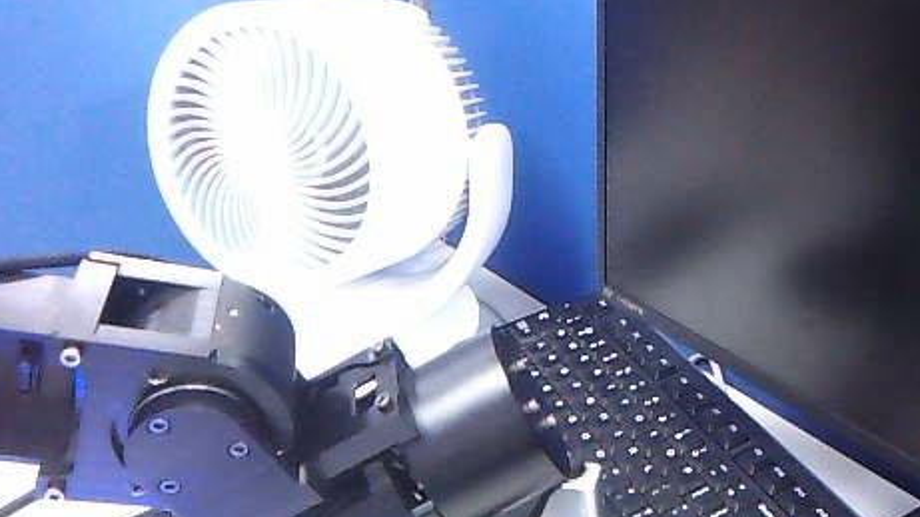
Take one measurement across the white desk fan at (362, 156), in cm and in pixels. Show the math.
Physical span: about 22.4 cm
Edges: (203, 257), (473, 87)
Apparent span = sqrt((473 - 203)^2 + (257 - 87)^2) = 319 px
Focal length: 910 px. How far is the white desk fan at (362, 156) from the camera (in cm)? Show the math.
Distance = focal length * physical span / apparent span = 910 * 22.4 / 319 = 63.9 cm
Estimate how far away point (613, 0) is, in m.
0.449
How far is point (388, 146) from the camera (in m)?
0.573
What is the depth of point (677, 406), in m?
0.611
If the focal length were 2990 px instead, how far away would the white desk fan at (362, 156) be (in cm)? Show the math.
Distance = focal length * physical span / apparent span = 2990 * 22.4 / 319 = 210.0 cm
